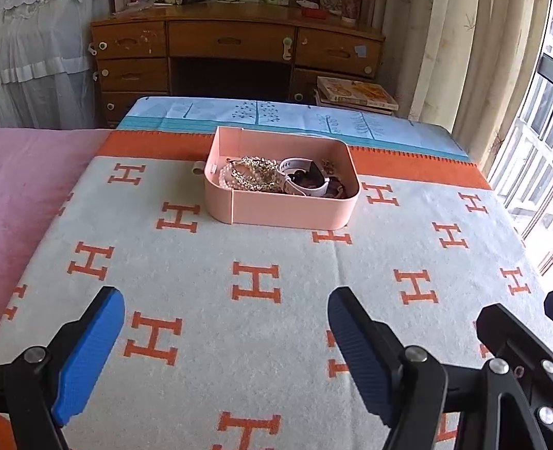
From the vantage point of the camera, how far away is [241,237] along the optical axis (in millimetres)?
344

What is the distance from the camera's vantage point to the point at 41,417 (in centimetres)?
4.6

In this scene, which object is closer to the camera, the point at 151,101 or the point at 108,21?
the point at 151,101

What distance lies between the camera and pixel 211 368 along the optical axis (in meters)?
0.24

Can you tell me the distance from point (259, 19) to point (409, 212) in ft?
3.19

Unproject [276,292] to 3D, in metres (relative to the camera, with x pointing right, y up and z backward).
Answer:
(0.001, -0.065, -0.302)

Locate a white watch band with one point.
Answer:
(305, 181)

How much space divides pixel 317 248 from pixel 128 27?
1.19m

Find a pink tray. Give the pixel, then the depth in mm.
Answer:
(282, 207), 341 mm

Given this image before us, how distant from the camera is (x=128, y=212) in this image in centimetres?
34.8

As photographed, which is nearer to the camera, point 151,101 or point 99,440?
point 99,440

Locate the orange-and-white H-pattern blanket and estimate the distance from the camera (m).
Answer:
(256,284), 0.306 m

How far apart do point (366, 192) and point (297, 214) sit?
133 millimetres

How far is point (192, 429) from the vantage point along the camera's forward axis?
0.665 ft

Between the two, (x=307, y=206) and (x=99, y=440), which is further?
(x=307, y=206)

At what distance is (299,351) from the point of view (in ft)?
0.86

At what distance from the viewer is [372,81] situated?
115.0 cm

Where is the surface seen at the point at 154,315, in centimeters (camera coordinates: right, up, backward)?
(-10.8, -8.5, -26.6)

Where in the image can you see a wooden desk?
(236, 52)

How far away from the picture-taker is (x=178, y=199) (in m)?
0.37

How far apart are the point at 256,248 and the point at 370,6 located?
134.3cm
